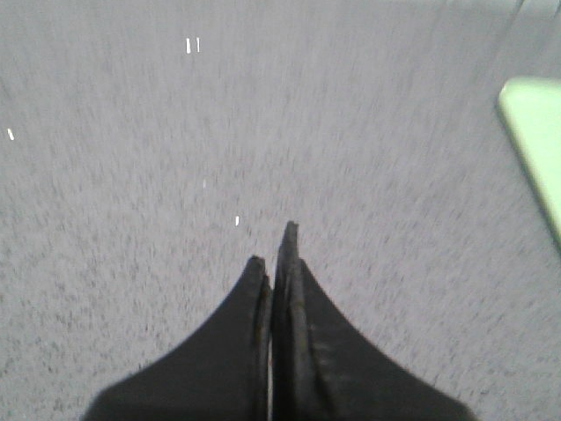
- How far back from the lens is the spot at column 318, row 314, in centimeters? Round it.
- The camera is 9 cm from the spot at column 318, row 314.
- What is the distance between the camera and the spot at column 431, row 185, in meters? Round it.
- 0.39 m, roughly.
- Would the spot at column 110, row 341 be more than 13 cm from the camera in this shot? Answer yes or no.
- Yes
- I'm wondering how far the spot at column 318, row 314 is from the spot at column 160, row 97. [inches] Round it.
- Around 16 in.
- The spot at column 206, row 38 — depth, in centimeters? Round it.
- That's 52 cm.
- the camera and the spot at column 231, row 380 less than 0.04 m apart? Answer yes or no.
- No
